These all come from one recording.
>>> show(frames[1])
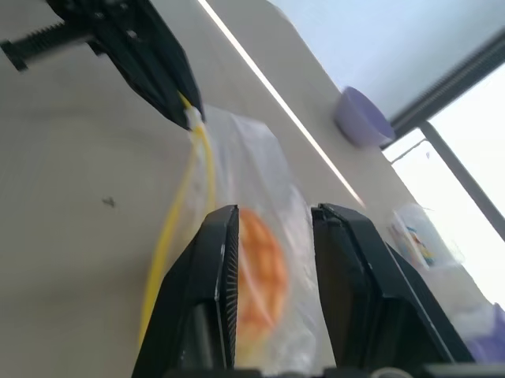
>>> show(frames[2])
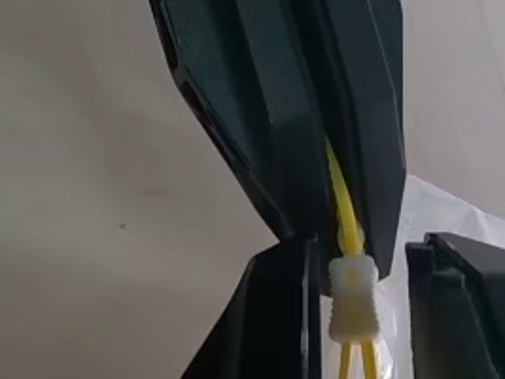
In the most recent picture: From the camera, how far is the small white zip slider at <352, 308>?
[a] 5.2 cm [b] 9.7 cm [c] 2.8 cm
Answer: [b]
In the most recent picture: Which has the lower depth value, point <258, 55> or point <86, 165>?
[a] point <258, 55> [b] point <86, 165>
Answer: [a]
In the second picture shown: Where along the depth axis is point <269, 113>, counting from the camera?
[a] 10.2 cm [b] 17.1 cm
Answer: [a]
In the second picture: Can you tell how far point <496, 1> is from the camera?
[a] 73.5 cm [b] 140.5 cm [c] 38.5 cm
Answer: [c]
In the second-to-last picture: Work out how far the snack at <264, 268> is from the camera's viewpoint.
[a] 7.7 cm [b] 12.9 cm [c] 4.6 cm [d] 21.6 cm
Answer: [d]
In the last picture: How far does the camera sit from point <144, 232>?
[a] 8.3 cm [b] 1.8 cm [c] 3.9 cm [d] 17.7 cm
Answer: [d]
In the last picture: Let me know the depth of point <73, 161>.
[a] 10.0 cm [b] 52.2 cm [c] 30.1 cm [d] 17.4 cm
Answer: [d]
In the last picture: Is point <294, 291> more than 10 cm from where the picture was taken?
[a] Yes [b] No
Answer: [b]
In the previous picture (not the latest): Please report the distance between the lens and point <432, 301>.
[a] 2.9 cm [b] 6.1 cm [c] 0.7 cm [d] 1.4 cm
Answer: [b]
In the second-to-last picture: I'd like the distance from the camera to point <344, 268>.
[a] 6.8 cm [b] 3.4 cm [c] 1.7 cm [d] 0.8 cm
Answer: [a]
